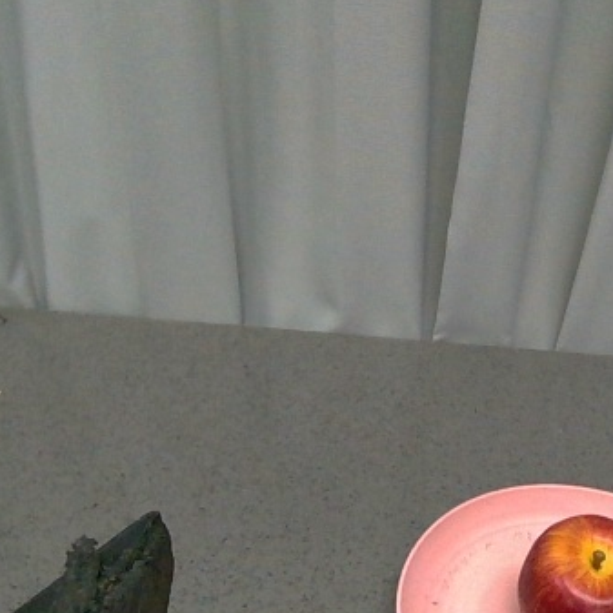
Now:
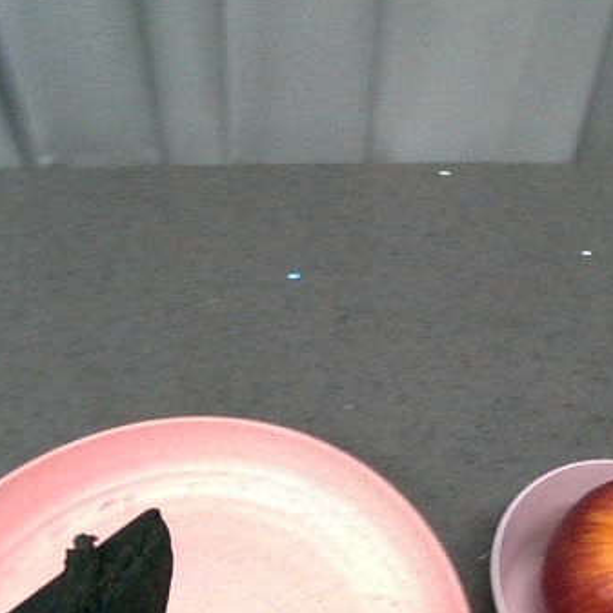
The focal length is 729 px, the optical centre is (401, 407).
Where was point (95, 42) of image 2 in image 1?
[496, 267]
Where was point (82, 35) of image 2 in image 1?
[491, 262]
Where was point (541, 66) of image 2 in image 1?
out of view
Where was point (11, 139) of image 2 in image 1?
[421, 321]
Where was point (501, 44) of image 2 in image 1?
out of view
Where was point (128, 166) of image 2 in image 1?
[488, 345]
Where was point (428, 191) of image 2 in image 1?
out of view
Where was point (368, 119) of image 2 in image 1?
out of view
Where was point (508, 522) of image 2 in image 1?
out of view
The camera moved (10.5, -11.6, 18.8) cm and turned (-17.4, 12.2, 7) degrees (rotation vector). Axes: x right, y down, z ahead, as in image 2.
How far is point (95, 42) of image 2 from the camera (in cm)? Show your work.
Match in image 1: (496, 267)
Lens distortion: small
Corrected for the turn = (496, 267) rotated by (17.4, -12.2, -7) degrees = (307, 13)
Shift in x = 307 - 95 = 212 px
Pixels from centre = 307 - 401 = -94 px
Depth = (focal length * move right - pixels from centre * move ahead) / shift = (729 * 10.5 - (-94) * 18.8) / 212 = (7654.5 - (-1767.2)) / 212 = 9421.7 / 212 = 44.4 cm
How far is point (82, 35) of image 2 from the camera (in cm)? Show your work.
Match in image 1: (491, 262)
Lens distortion: small
Corrected for the turn = (491, 262) rotated by (17.4, -12.2, -7) degrees = (300, 7)
Shift in x = 300 - 82 = 218 px
Pixels from centre = 300 - 401 = -101 px
Depth = (focal length * move right - pixels from centre * move ahead) / shift = (729 * 10.5 - (-101) * 18.8) / 218 = (7654.5 - (-1898.8)) / 218 = 9553.3 / 218 = 43.8 cm
